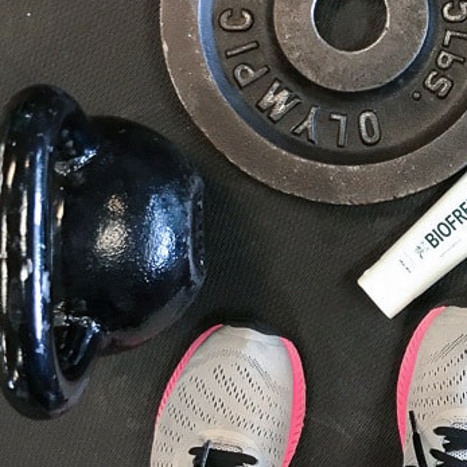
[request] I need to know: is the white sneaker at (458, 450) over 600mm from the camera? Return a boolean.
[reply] true
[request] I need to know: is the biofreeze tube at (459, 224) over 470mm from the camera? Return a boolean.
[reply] true
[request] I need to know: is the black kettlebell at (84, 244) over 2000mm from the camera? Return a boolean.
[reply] false
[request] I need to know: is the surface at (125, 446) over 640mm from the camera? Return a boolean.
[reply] true
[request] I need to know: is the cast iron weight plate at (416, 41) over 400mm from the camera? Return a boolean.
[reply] true
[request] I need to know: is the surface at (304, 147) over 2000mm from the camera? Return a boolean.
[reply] false
